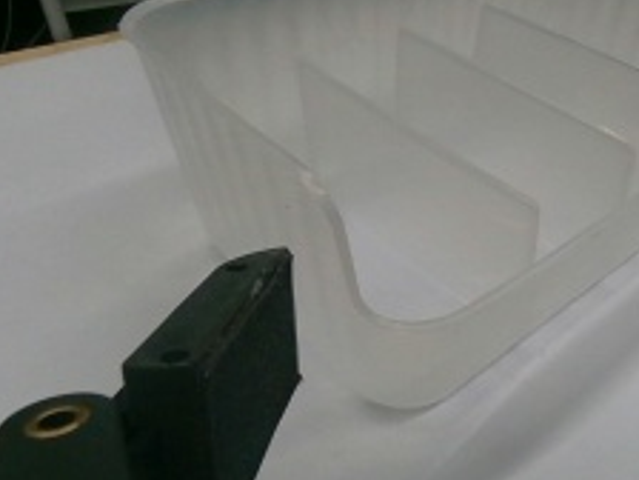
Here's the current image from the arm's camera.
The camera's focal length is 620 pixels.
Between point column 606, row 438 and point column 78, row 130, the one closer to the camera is point column 606, row 438.
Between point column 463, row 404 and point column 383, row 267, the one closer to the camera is point column 463, row 404.
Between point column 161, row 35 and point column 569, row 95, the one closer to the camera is point column 161, row 35.
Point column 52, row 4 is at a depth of 154.3 centimetres.
